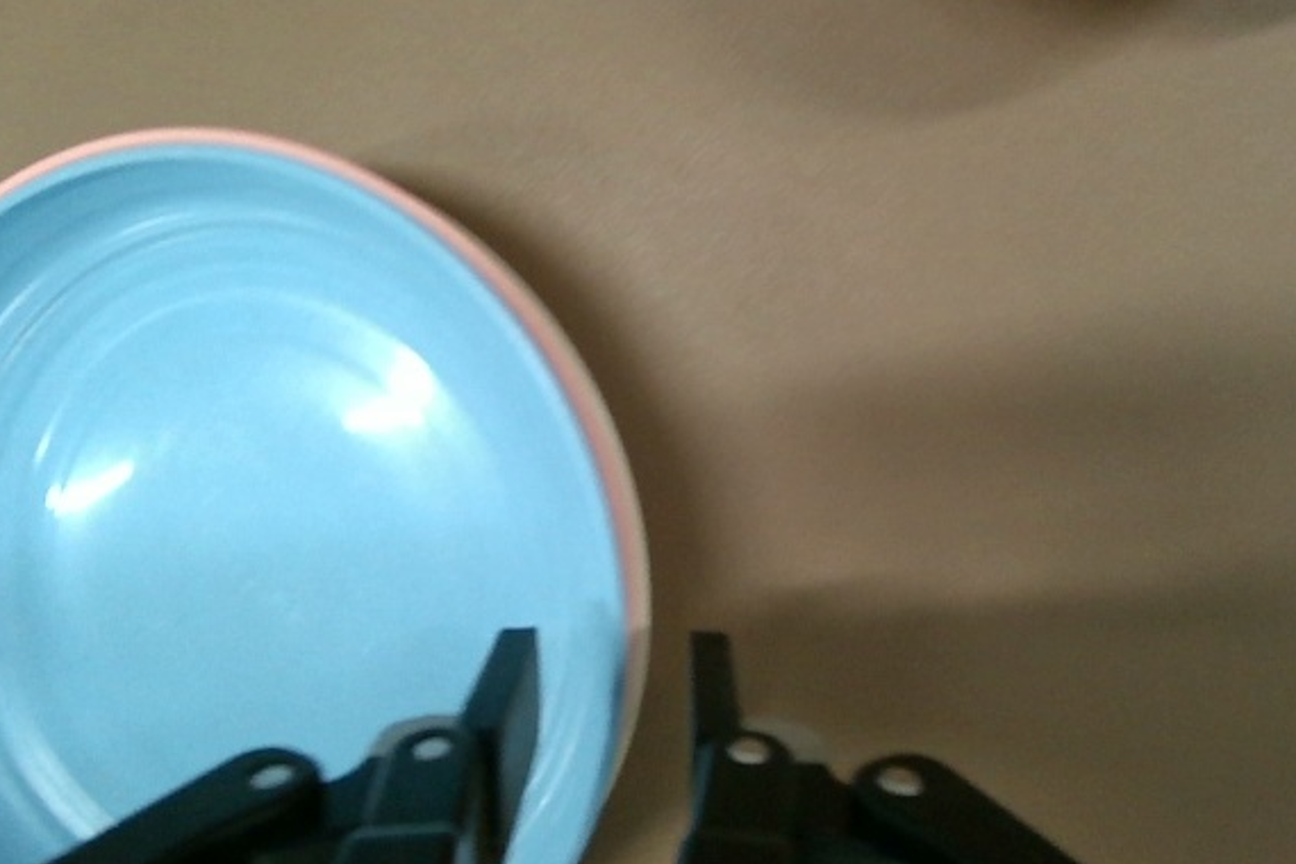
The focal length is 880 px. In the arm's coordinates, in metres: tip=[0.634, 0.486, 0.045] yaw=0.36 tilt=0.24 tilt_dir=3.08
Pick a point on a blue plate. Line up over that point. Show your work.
Blue plate: at (276, 451)
Where the gripper would land: (638, 654)
Gap right in the image ≈ -0.094 m
Gap up in the image ≈ 0.039 m
Image right, in the arm's axes = (cos(yaw), sin(yaw)) = (cos(0.36), sin(0.36)) = (0.936, 0.352)
Image up, in the arm's axes = (-sin(yaw), cos(yaw)) = (-0.352, 0.936)
Move = gap right * image right + gap up * image up = -0.094 * (0.936, 0.352) + 0.039 * (-0.352, 0.936) = (-0.102, 0.003) m
Target = tip + move = (0.634, 0.486) + (-0.102, 0.003) = (0.532, 0.489) m
Length of the move = sqrt((-0.102)^2 + 0.003^2) = 0.102 m
Lined up before moving (within 0.02 m)? 0.102 >= 0.02, so no
